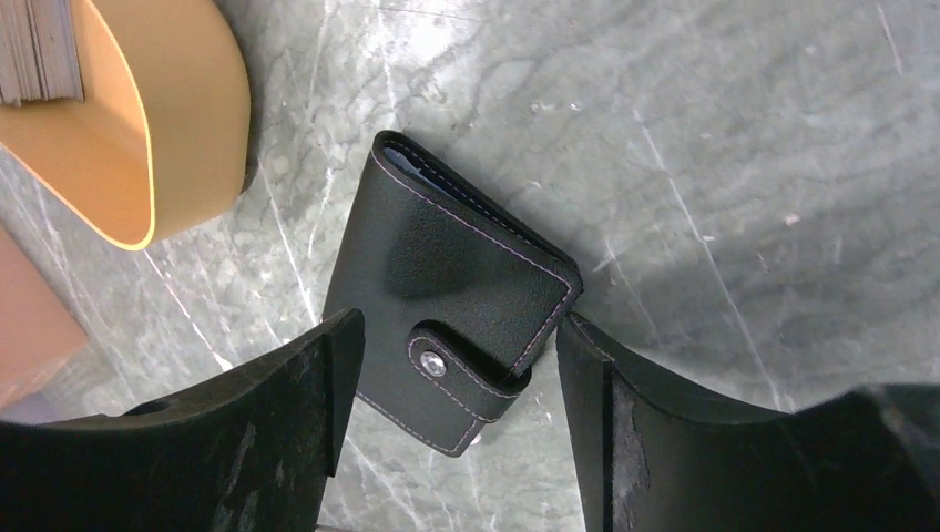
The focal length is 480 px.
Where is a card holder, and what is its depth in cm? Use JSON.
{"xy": [461, 285], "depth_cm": 14.5}
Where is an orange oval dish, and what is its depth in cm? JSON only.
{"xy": [135, 154], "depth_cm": 21.6}
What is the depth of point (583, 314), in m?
0.148
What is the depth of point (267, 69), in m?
0.168
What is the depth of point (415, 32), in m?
0.134
